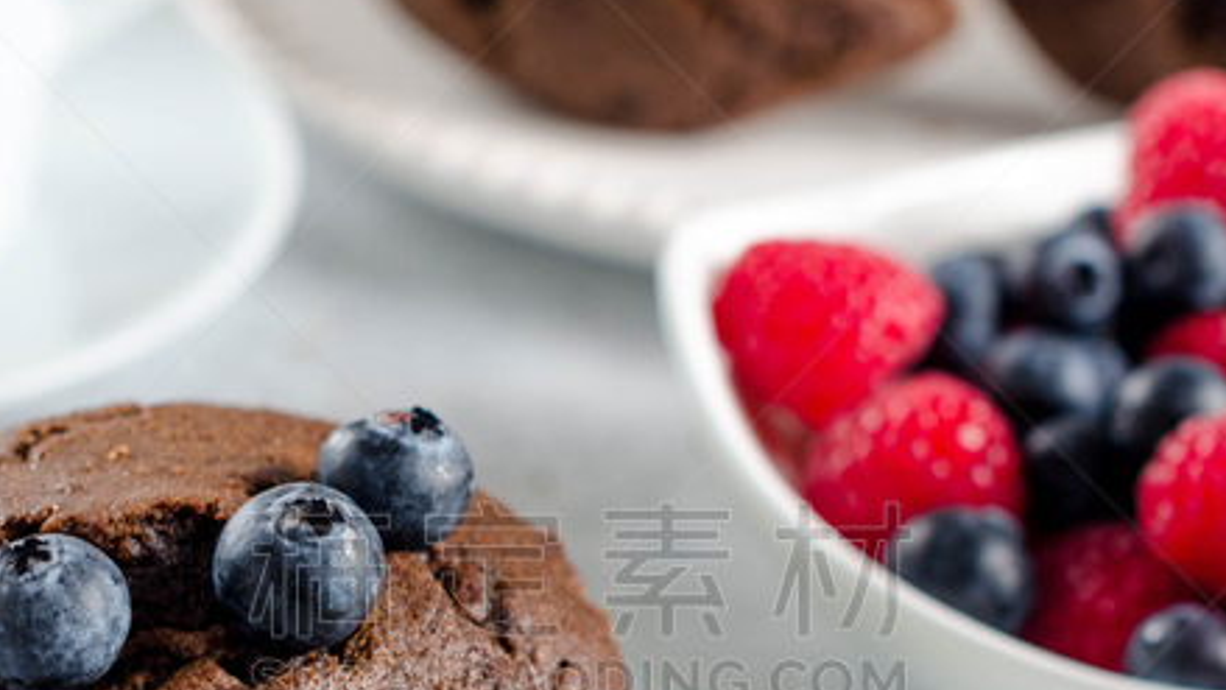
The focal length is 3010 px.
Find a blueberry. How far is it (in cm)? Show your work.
Position in the image: (300, 568)
Endpoints: (213, 568), (383, 565)
Span in the image = √((383 − 213)² + (568 − 565)²) = 170 px
Actual span ≈ 1.4 cm
Distance from the camera = focal length × actual span ÷ span in the image = 3010 × 1.4 ÷ 170 = 24.8 cm
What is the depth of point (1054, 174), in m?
0.385
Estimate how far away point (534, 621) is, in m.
0.268
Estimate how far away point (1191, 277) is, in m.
0.354
